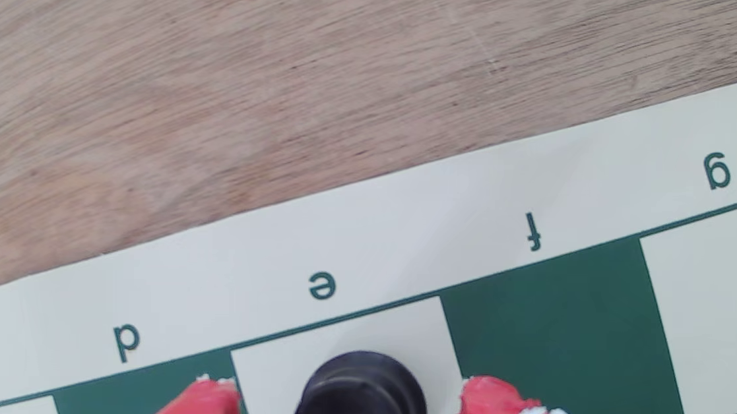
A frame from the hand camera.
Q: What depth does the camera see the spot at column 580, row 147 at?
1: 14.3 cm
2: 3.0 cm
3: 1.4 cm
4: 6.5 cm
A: 1: 14.3 cm
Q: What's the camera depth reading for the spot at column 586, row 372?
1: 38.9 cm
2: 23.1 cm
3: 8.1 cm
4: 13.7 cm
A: 4: 13.7 cm
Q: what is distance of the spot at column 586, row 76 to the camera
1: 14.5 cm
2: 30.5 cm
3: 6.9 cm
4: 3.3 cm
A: 1: 14.5 cm
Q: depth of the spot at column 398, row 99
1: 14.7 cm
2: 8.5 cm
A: 1: 14.7 cm
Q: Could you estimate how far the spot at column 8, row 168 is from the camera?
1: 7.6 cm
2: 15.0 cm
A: 2: 15.0 cm
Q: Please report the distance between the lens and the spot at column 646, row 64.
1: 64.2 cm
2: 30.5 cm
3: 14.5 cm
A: 3: 14.5 cm
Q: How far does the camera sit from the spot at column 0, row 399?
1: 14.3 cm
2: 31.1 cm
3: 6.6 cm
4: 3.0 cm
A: 1: 14.3 cm
